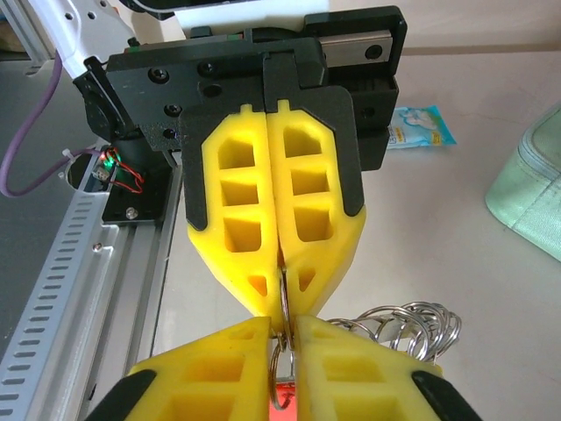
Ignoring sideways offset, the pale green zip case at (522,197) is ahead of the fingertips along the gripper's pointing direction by 0.251 metres.
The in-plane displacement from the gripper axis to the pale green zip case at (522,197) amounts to 0.246 metres right and 0.073 metres down.
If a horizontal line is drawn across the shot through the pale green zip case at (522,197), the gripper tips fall below it.
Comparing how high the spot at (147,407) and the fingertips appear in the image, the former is lower.
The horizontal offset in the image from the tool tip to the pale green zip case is 0.246 metres right.
